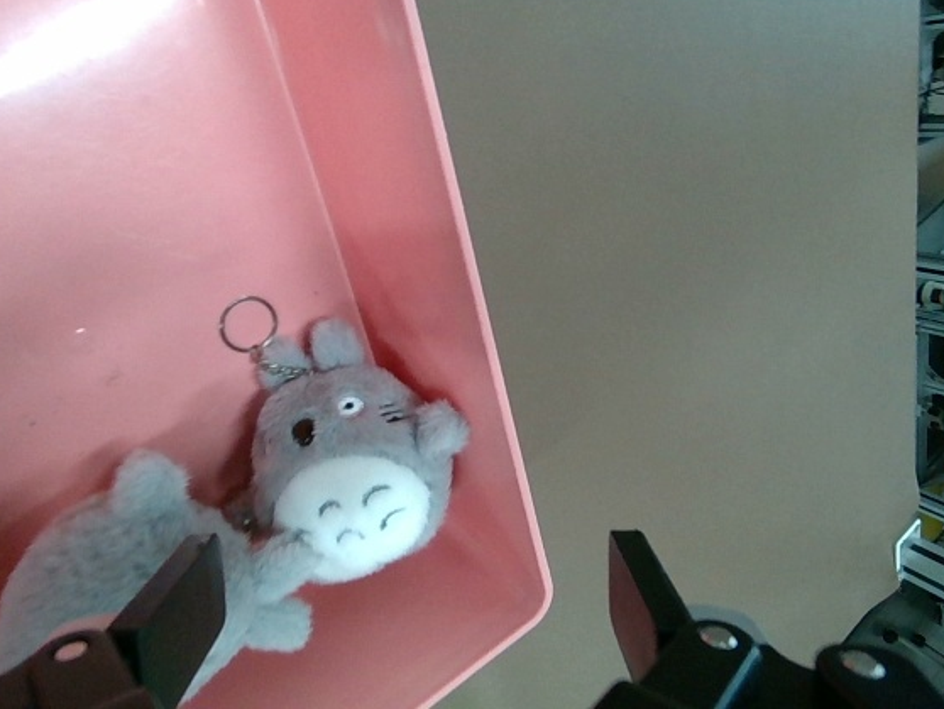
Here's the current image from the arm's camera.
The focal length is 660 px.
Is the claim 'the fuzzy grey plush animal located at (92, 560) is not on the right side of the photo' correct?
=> Yes
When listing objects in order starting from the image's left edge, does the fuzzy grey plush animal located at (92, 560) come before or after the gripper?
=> Before
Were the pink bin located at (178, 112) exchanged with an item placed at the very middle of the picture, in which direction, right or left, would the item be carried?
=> Left
